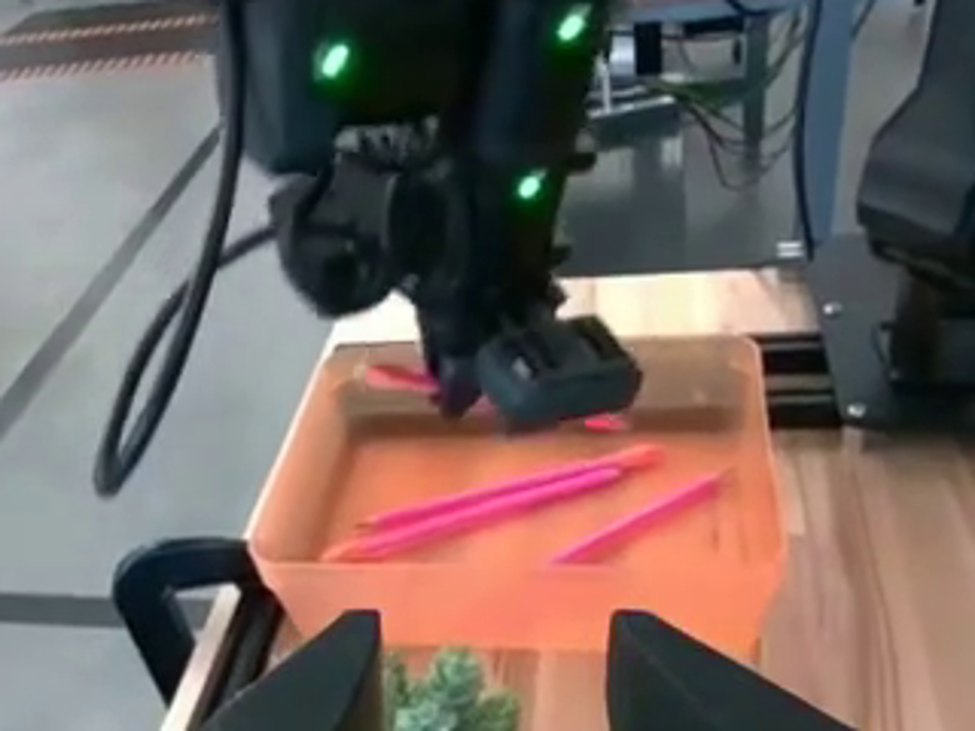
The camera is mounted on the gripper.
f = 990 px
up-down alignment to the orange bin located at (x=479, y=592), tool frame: 6 in down
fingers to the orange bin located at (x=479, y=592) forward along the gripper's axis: 13 in
